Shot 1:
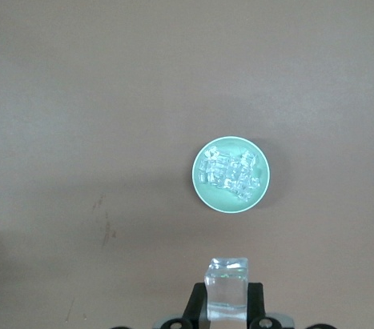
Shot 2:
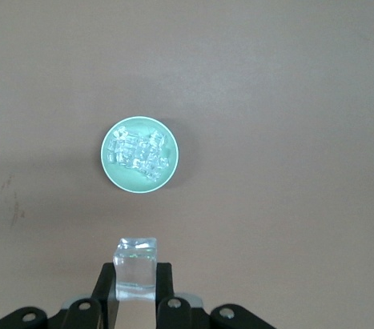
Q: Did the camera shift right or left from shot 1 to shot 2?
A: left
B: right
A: B: right
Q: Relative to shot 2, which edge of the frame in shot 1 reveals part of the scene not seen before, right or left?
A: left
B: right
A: A: left
